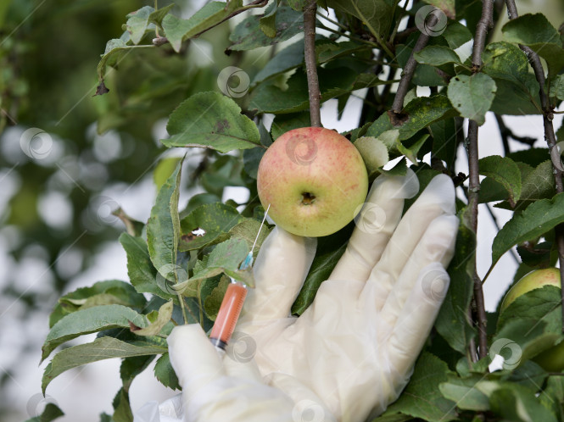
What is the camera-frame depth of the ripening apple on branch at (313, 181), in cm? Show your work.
Opposite edges: (256, 181), (368, 181)
True size across the view ≈ 6.6 cm
Size in pixels = 368 − 256 = 112 px
Focal length ≈ 2280 px
Depth = focal length × true size / size in pixels = 2280 × 6.6 / 112 = 134.4 cm
